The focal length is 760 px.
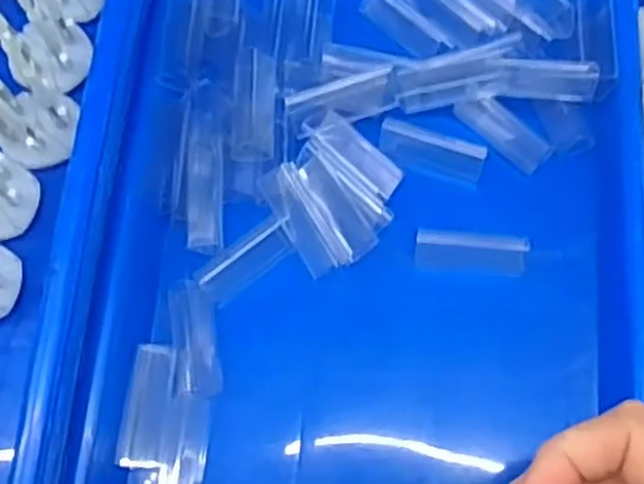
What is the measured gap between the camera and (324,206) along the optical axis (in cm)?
37.9

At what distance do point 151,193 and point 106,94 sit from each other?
0.159 feet

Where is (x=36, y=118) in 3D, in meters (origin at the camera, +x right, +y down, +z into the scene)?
(-0.133, -0.057, 0.382)

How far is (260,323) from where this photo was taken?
36.5 cm

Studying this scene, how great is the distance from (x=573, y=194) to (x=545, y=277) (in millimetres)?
47

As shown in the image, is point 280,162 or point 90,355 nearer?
point 90,355

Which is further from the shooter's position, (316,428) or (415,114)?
(415,114)

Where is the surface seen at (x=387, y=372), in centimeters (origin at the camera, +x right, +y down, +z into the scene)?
(3.1, 6.2, 35.7)

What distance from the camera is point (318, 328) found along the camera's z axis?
36.4cm

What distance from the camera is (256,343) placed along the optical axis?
1.189 ft

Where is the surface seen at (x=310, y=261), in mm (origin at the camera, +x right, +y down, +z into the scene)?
(-5, 10, 369)

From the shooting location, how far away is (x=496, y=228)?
1.233ft

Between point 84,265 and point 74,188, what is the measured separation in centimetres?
3.4

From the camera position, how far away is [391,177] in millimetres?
387

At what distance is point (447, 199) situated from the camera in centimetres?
38.4

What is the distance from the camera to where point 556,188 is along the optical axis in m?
0.38

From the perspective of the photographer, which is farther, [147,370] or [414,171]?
[414,171]

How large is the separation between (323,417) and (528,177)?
0.16m

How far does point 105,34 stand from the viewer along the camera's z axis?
38.4 centimetres

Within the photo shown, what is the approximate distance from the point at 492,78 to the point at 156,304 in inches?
7.93

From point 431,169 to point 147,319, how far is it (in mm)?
158
